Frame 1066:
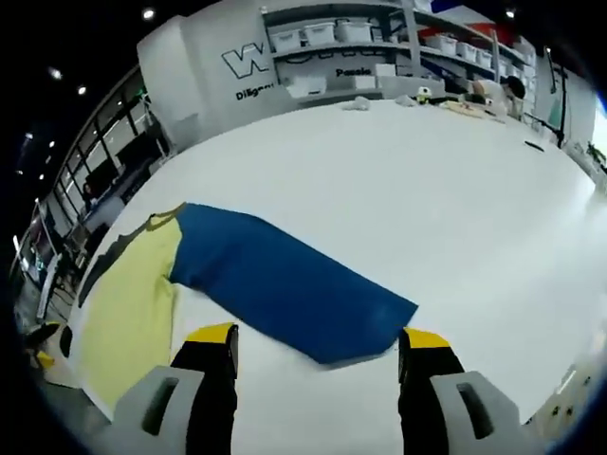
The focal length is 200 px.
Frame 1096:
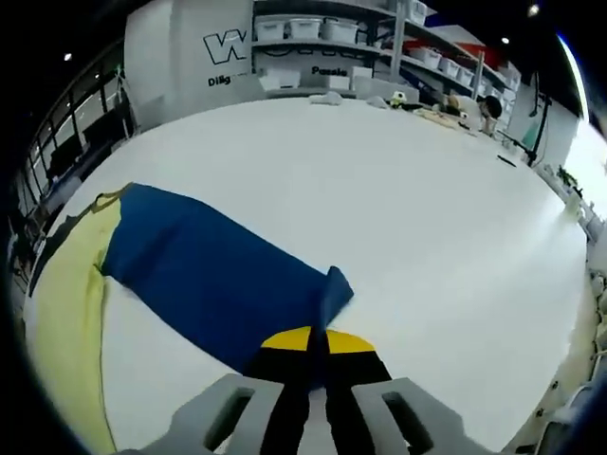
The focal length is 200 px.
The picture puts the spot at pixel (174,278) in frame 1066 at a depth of 22.8 cm.
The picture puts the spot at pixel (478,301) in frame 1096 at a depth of 13.1 cm.
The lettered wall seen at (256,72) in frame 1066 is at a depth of 175.5 cm.
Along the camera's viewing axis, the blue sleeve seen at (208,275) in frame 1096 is 14.6 cm out.
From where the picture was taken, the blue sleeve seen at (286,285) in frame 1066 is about 19.4 cm away.
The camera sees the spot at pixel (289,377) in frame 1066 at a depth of 13.2 cm.
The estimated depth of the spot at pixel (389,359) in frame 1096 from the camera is 10.8 cm.
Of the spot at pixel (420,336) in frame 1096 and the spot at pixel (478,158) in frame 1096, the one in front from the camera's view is the spot at pixel (420,336) in frame 1096.
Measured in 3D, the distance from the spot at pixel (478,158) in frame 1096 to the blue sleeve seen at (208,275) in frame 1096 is 68.3 cm.
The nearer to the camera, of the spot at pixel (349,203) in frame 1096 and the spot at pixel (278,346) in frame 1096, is the spot at pixel (278,346) in frame 1096.
